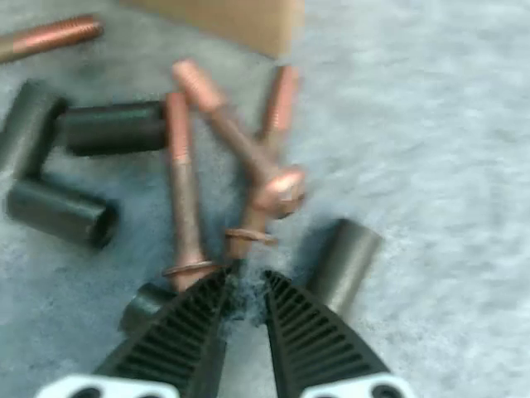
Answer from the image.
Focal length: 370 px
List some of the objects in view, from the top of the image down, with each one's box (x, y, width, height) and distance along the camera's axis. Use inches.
- brown cardboard box: [122, 0, 181, 57]; 5.1 in
- copper bolt: [0, 15, 103, 48]; 5.7 in
- copper bolt: [173, 60, 132, 158]; 4.5 in
- copper bolt: [226, 66, 73, 193]; 5.4 in
- black metal cylinder: [0, 80, 67, 98]; 5.3 in
- copper bolt: [164, 93, 54, 199]; 4.9 in
- black metal cylinder: [55, 101, 111, 55]; 5.2 in
- black metal cylinder: [5, 179, 113, 69]; 4.9 in
- black metal cylinder: [307, 219, 76, 99]; 4.7 in
- black metal cylinder: [120, 283, 56, 53]; 4.9 in

